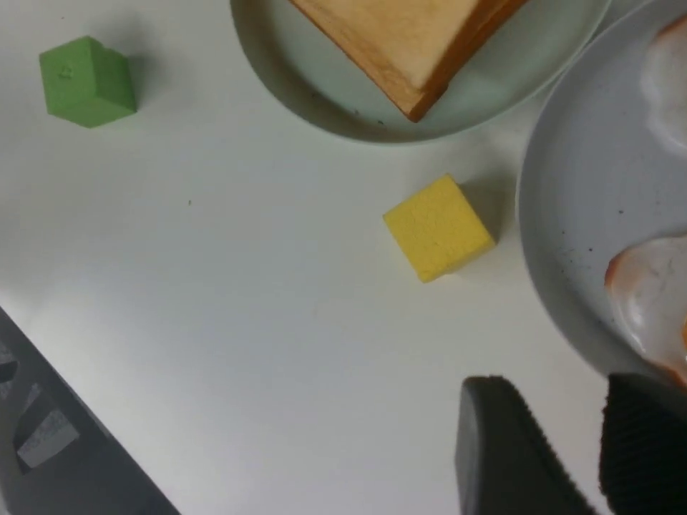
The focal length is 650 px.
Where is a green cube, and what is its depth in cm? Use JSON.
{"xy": [84, 69], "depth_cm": 35.0}
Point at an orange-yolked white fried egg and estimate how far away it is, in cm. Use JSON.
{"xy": [673, 277], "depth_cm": 27.2}
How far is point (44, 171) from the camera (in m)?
0.400
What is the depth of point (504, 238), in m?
0.305
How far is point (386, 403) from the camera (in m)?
0.321
